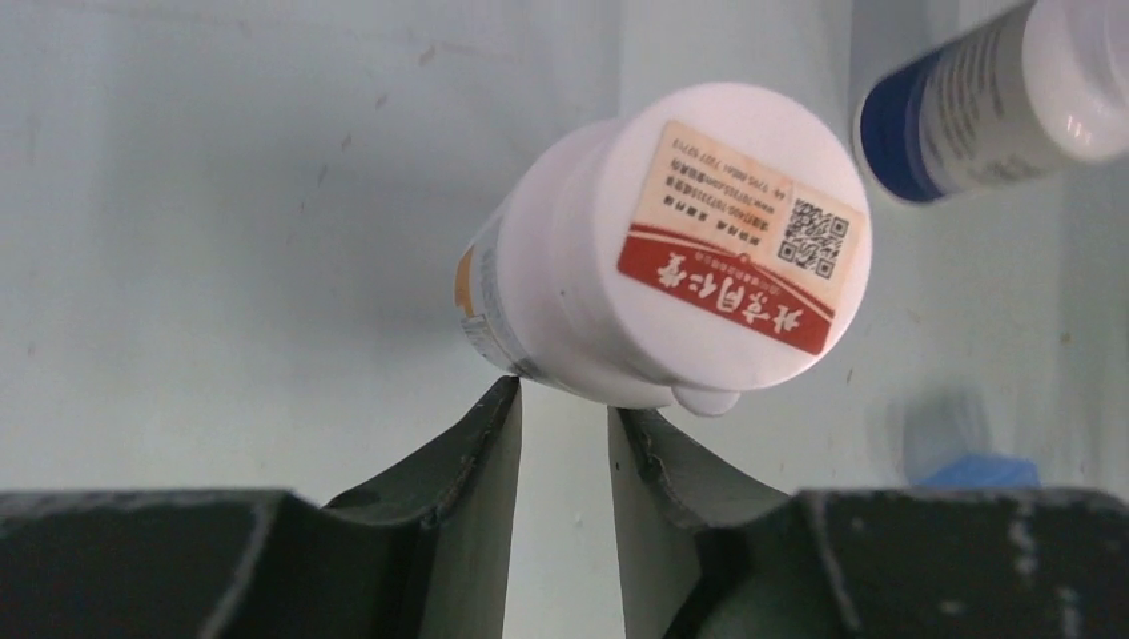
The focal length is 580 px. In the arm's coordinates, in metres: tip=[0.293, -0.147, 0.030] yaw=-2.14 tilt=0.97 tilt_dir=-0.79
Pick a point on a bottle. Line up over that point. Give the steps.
Bottle: at (665, 265)
Spot straight below the gripper: (562, 393)
Gap right in the image: about -0.013 m (as if seen from straight overhead; perspective puts the point's pixel right of the landing spot)
Gap up in the image: about 0.020 m
Image right, in the arm's axes = (cos(yaw), sin(yaw)) = (cos(-2.14), sin(-2.14)) = (-0.539, -0.842)
Image up, in the arm's axes = (-sin(yaw), cos(yaw)) = (0.842, -0.539)
Move = gap right * image right + gap up * image up = -0.013 * (-0.539, -0.842) + 0.020 * (0.842, -0.539) = (0.024, 0.000) m
New position = tip + move = (0.293, -0.147) + (0.024, 0.000) = (0.317, -0.147) m
Length of the move = sqrt(0.024^2 + 0.000^2) = 0.024 m
Lined up already (within 0.02 m)? 0.024 >= 0.02, so no
